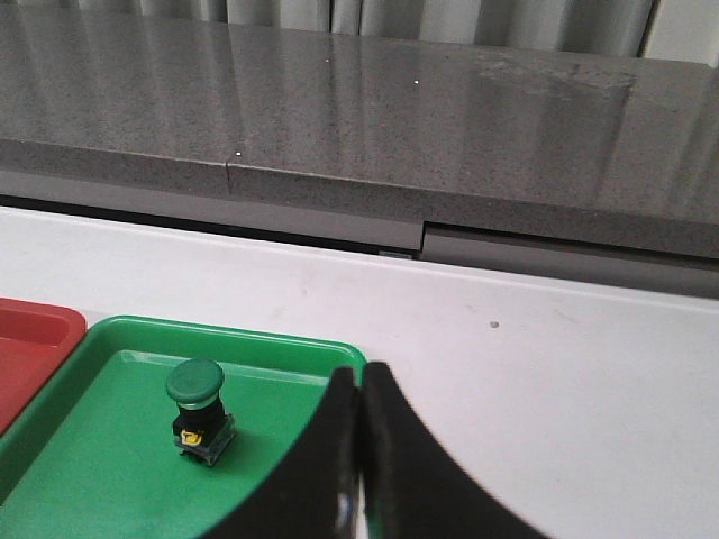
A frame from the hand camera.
Let me know the depth of the surface at (633, 434).
Approximately 0.445 meters.

The surface at (281, 474) closer than 0.04 meters to the lens?
Nope.

If I'm looking through this camera, how far away is the surface at (157, 421)?
Approximately 0.440 meters.

Is the surface at (544, 384) less than 0.28 meters away from where the picture was taken?
Nope.

